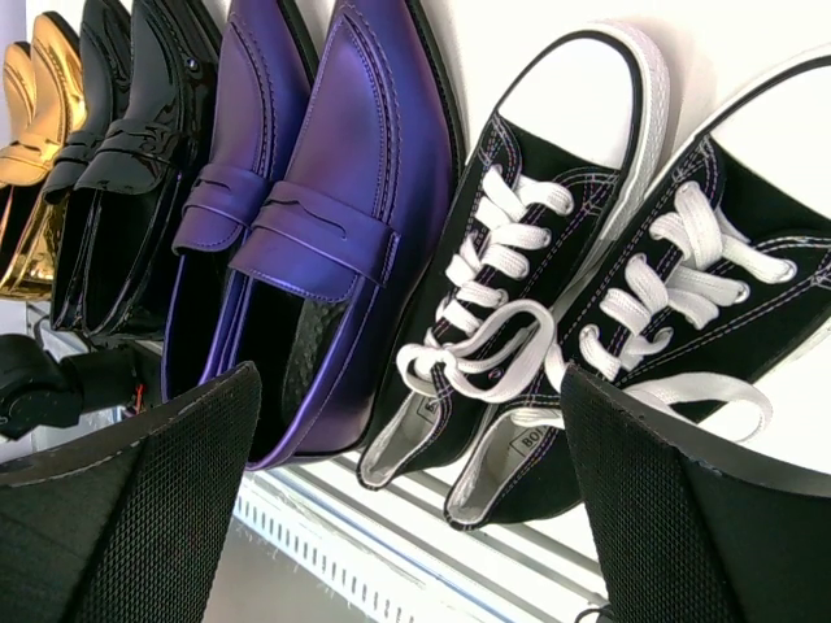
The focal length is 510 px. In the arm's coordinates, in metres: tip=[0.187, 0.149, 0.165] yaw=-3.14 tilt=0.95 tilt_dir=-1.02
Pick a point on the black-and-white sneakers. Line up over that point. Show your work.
Black-and-white sneakers: at (520, 287)
Going straight down, the gripper lands at: (531, 335)
Offset right in the image ≈ -0.009 m
Offset up in the image ≈ 0.021 m
Image right, in the arm's axes = (cos(yaw), sin(yaw)) = (cos(-3.14), sin(-3.14)) = (-1.000, -0.002)
Image up, in the arm's axes = (-sin(yaw), cos(yaw)) = (0.002, -1.000)
Move = offset right * image right + offset up * image up = -0.009 * (-1.000, -0.002) + 0.021 * (0.002, -1.000) = (0.009, -0.021) m
Goal = tip + move = (0.187, 0.149) + (0.009, -0.021) = (0.196, 0.128) m
Length of the move = sqrt(0.009^2 + (-0.021)^2) = 0.023 m
Lined up already (within 0.02 m)? 0.023 >= 0.02, so no
